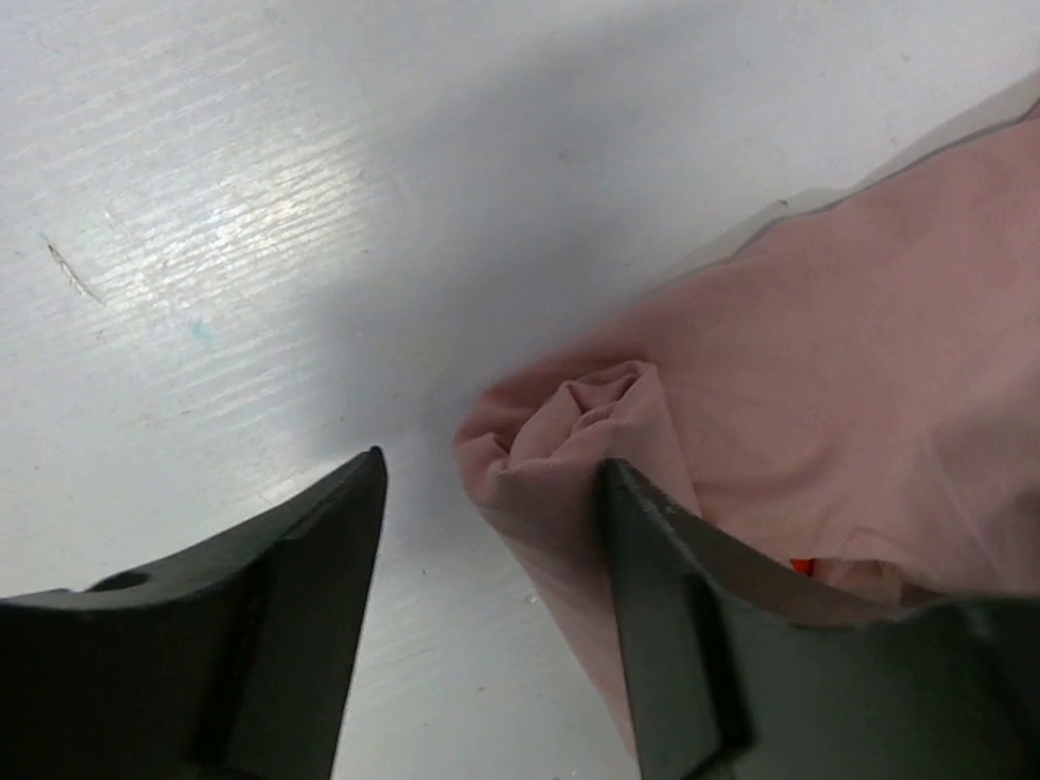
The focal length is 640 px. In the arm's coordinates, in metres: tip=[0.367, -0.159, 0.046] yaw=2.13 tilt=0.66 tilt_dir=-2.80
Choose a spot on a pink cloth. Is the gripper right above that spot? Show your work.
Pink cloth: pixel (829, 390)
Going straight down, the gripper lands at: (492, 469)
Offset right in the picture ~ 0.101 m
Offset up in the picture ~ 0.011 m
Picture right, in the arm's axes = (cos(yaw), sin(yaw)) = (cos(2.13), sin(2.13)) = (-0.531, 0.848)
Picture up, in the arm's axes = (-sin(yaw), cos(yaw)) = (-0.848, -0.531)
Move = offset right * picture right + offset up * picture up = 0.101 * (-0.531, 0.848) + 0.011 * (-0.848, -0.531) = (-0.063, 0.080) m
Goal = tip + move = (0.367, -0.159) + (-0.063, 0.080) = (0.304, -0.079) m
Length of the move = sqrt((-0.063)**2 + 0.080**2) = 0.102 m
Lined up (within 0.02 m)? 0.102 >= 0.02, so no
